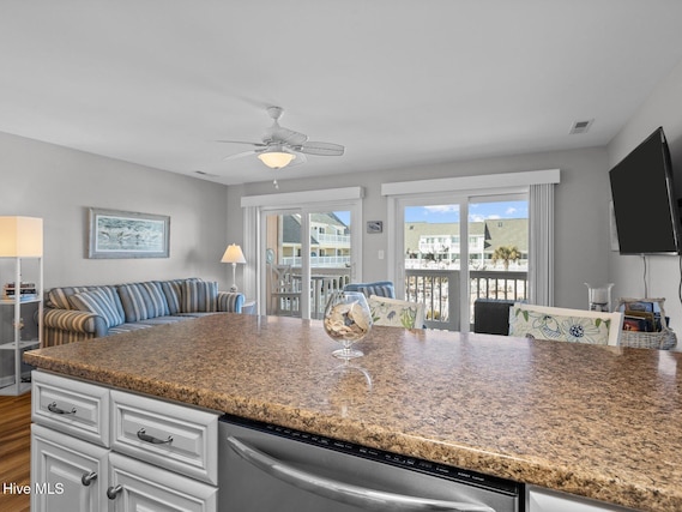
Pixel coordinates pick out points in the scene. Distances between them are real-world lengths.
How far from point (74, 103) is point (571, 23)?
3321mm

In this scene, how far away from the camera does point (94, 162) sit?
176 inches

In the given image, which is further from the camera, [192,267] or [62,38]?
[192,267]

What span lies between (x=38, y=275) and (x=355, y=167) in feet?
12.2

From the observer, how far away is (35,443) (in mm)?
1218

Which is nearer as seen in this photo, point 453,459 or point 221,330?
point 453,459

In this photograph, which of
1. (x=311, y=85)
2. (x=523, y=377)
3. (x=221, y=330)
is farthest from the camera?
(x=311, y=85)

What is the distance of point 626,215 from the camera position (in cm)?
279

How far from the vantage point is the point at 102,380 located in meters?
1.08

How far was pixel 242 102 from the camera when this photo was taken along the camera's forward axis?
9.61 feet

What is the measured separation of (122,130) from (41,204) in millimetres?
1293

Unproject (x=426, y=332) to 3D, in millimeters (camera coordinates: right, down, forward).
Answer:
(353, 319, 1631)

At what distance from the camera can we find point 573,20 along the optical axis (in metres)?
1.95

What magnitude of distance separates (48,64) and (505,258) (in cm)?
457

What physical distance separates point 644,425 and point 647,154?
2.21m

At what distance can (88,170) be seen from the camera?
440 cm

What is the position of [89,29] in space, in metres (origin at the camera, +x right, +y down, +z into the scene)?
(-1.30, -1.17, 2.01)

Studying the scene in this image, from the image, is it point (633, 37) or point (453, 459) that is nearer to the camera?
point (453, 459)

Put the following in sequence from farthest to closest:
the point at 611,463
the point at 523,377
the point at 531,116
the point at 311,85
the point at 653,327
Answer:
the point at 531,116, the point at 311,85, the point at 653,327, the point at 523,377, the point at 611,463

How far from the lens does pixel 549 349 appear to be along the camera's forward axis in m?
1.32

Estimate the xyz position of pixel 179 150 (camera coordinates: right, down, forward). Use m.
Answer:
(-1.78, -1.16, 4.30)

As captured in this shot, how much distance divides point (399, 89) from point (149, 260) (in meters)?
3.99

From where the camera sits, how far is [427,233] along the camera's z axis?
5.10 m
